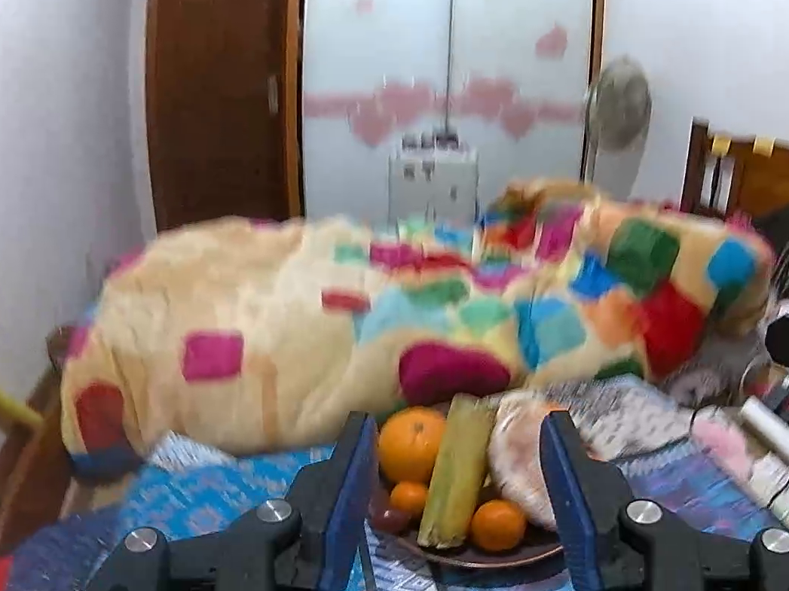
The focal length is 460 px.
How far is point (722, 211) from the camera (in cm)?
153.8
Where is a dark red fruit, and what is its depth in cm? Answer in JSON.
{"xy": [388, 517], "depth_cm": 30.1}
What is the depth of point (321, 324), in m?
0.650
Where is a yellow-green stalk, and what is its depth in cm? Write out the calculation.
Pixel: (456, 472)
Opposite edges: (434, 467), (486, 480)
Span in pixels = √((486 - 434)² + (480 - 467)²) = 54 px
Actual span ≈ 3.7 cm
Depth = focal length · actual span / span in pixels = 460 · 3.7 / 54 = 31.5 cm
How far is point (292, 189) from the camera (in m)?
1.963
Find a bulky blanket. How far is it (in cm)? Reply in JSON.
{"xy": [384, 318], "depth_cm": 64.7}
